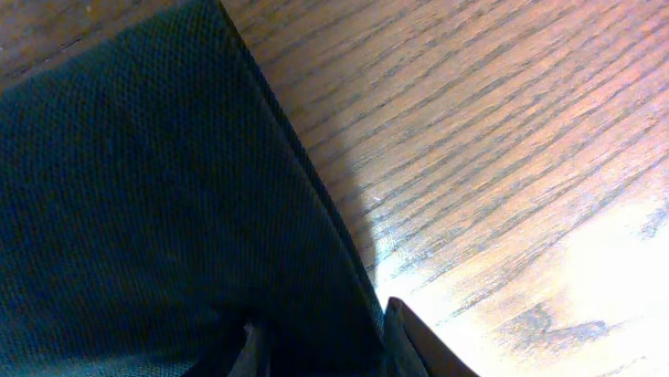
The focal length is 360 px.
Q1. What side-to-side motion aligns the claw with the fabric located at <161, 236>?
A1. Left: 38 millimeters

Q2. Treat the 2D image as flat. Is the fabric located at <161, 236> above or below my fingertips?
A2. Above

